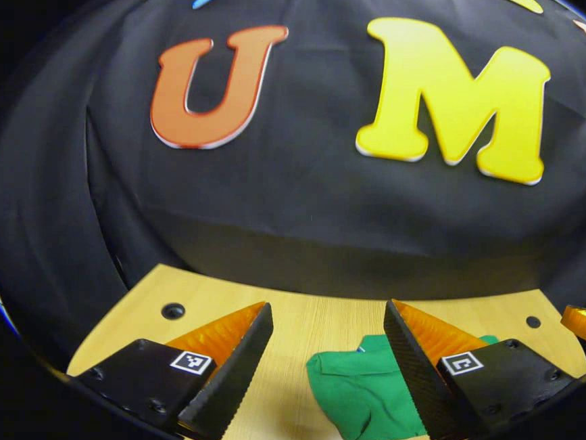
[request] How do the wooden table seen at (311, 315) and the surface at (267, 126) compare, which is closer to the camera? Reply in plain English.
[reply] The surface at (267, 126) is closer.
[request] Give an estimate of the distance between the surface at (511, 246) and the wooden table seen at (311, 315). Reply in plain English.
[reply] Close to 42.9cm.
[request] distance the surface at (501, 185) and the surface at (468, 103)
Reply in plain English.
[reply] roughly 16.0cm
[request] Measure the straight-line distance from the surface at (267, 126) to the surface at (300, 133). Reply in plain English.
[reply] 5.0cm or so.
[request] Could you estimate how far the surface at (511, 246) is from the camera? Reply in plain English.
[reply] The camera is 25.4cm from the surface at (511, 246).
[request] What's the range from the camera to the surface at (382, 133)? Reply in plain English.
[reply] Estimated at 24.9cm.
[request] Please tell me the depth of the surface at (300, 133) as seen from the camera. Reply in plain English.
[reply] 27.7cm.
